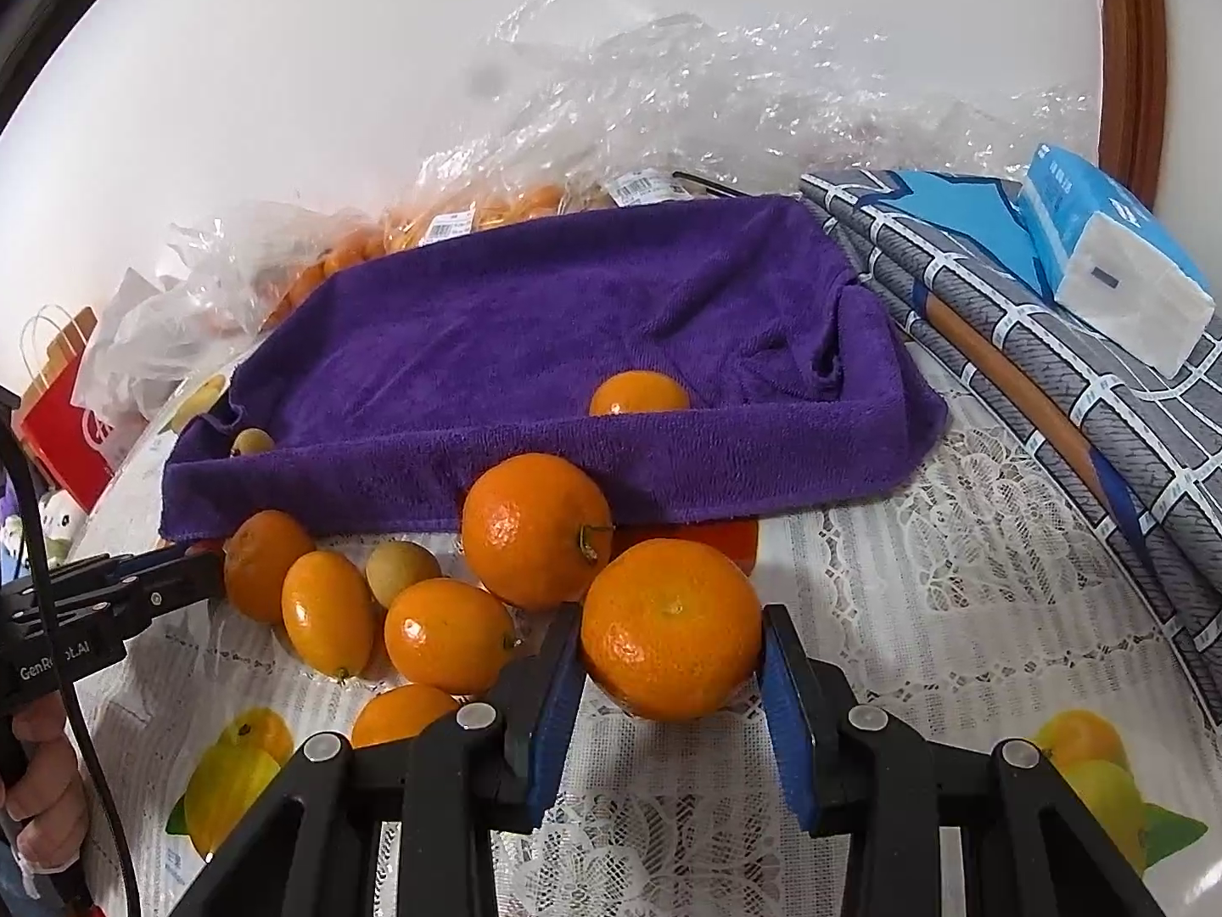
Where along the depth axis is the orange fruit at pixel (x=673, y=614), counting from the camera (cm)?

approximately 10.1 cm

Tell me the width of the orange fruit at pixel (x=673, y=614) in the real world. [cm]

approximately 3.9 cm

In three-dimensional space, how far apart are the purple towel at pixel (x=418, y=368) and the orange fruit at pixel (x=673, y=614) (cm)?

approximately 21.2 cm

